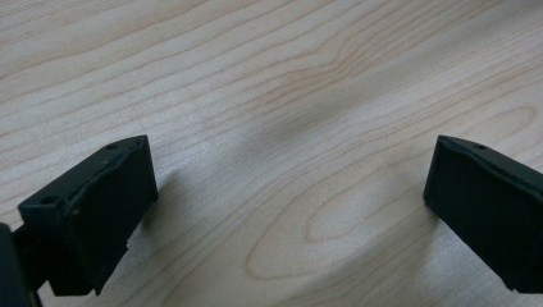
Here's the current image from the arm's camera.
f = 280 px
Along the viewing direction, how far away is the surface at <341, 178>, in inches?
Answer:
about 4.1 in
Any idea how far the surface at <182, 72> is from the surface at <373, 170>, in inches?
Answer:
about 3.4 in
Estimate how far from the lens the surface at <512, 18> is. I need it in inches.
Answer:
about 5.2 in
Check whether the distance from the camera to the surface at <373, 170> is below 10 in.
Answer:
yes
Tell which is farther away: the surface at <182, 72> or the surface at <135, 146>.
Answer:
the surface at <182, 72>
